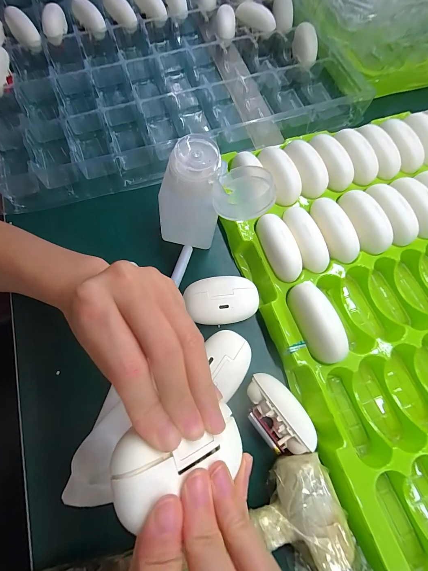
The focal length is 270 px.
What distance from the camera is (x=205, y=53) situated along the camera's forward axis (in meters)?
0.35

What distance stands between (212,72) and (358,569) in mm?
527

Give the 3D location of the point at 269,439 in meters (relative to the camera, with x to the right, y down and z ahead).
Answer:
(0.042, 0.120, 0.226)

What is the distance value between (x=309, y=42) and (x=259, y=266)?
0.32 meters

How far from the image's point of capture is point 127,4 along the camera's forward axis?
1.120ft

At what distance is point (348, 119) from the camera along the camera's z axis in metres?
0.34

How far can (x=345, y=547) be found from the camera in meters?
0.20

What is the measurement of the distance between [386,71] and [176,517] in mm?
497

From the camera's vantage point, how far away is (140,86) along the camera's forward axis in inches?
13.65

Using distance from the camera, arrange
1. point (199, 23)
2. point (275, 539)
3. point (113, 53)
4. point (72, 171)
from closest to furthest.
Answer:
1. point (275, 539)
2. point (72, 171)
3. point (113, 53)
4. point (199, 23)

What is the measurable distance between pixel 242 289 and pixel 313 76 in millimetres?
337

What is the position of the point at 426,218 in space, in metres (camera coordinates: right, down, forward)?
(0.207, -0.068, 0.286)

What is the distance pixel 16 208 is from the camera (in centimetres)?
26.1

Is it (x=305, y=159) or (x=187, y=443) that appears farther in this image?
(x=305, y=159)

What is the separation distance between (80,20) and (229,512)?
52.9 cm

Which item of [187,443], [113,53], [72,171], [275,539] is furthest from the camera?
[113,53]

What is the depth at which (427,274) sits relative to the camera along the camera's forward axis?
1.016ft

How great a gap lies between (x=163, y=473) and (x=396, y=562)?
0.20 meters

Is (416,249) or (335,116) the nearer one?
(416,249)

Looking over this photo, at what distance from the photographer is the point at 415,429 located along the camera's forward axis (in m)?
0.24

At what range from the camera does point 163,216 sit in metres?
0.24

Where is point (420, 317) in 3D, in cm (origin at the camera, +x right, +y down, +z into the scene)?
(18.8, 2.8, 27.2)

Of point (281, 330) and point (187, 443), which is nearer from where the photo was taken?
point (187, 443)
